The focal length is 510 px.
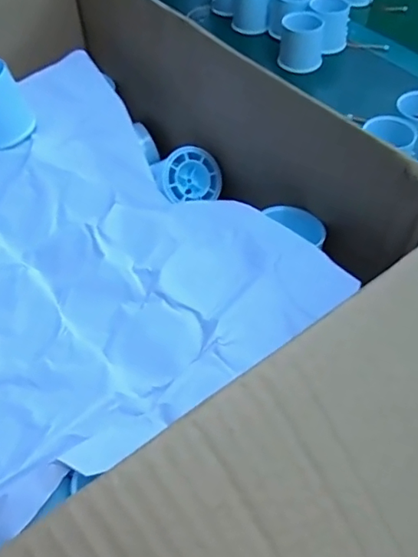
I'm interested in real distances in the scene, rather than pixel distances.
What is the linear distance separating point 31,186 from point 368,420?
12.10 inches

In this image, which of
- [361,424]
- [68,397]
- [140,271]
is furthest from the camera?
[140,271]

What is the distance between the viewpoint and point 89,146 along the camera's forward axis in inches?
17.34

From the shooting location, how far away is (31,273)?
0.369m

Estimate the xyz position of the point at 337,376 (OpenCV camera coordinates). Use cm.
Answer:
(5.5, 4.2, 21.5)

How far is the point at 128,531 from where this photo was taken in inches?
6.90

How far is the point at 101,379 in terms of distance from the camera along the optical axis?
300 mm

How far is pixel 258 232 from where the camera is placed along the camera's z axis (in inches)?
14.17

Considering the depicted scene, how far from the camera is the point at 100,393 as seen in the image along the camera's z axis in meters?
0.291

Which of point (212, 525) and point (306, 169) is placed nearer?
point (212, 525)

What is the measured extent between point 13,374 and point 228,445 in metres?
0.176

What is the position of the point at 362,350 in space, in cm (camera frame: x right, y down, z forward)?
(6.7, 3.1, 22.2)

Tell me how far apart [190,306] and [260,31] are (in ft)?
1.733

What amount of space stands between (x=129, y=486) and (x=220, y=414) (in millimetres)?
42

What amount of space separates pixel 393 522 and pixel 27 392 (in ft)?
0.690

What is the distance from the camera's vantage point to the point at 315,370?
0.693 feet

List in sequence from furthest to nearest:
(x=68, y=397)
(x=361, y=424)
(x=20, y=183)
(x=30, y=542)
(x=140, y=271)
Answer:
1. (x=20, y=183)
2. (x=140, y=271)
3. (x=68, y=397)
4. (x=361, y=424)
5. (x=30, y=542)

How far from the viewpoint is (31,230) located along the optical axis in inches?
15.29

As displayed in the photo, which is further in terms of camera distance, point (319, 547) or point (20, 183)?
point (20, 183)

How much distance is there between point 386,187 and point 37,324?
24.0 centimetres

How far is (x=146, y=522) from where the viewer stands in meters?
0.178

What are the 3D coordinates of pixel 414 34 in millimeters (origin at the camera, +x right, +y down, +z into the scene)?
(518, -612, 1300)

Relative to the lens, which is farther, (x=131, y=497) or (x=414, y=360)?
(x=414, y=360)
